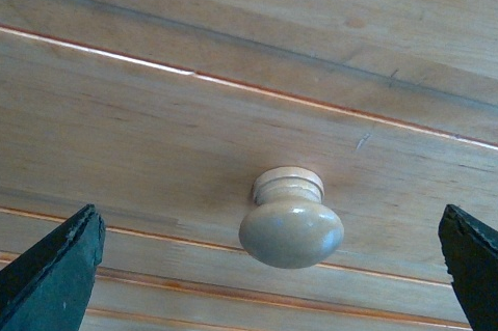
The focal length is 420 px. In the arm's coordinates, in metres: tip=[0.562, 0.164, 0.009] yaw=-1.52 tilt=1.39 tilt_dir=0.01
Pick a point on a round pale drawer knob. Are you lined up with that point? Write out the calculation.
Round pale drawer knob: pixel (291, 231)
Going straight down, the gripper lands at: (260, 214)
Error right in the picture: about 0.007 m
Error up in the picture: about -0.005 m
Picture right, in the arm's axes = (cos(yaw), sin(yaw)) = (cos(-1.52), sin(-1.52)) = (0.051, -0.999)
Picture up, in the arm's axes = (-sin(yaw), cos(yaw)) = (0.999, 0.051)
Move = error right * picture right + error up * picture up = 0.007 * (0.051, -0.999) + (-0.005) * (0.999, 0.051) = (-0.005, -0.007) m
Goal = tip + move = (0.562, 0.164) + (-0.005, -0.007) = (0.557, 0.157) m
Length of the move = sqrt((-0.005)^2 + (-0.007)^2) = 0.009 m
Lined up (within 0.02 m)? 0.009 < 0.02, so yes
